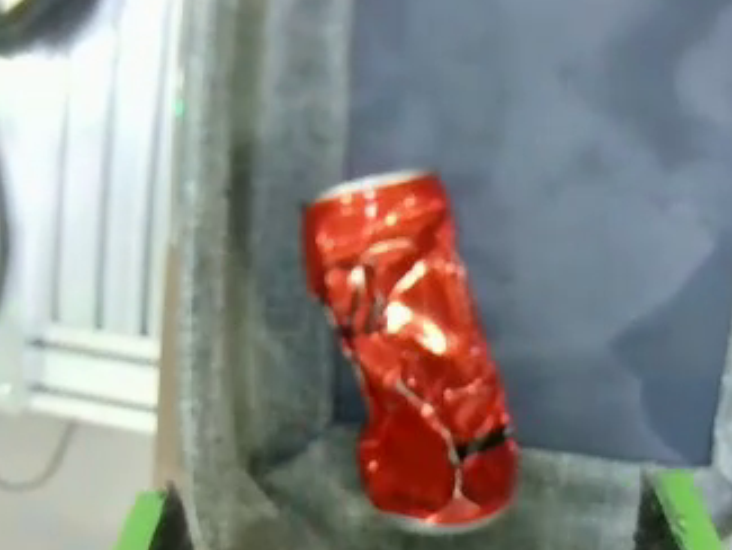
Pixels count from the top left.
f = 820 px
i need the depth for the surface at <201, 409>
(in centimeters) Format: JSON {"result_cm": 26.4}
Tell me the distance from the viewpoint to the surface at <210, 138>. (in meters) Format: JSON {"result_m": 0.246}
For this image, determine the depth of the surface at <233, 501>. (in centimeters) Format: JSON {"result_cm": 29.1}
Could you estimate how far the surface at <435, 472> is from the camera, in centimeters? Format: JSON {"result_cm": 27.6}
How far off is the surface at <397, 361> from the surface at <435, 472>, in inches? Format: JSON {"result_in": 1.6}
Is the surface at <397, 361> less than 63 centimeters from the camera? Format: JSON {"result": true}
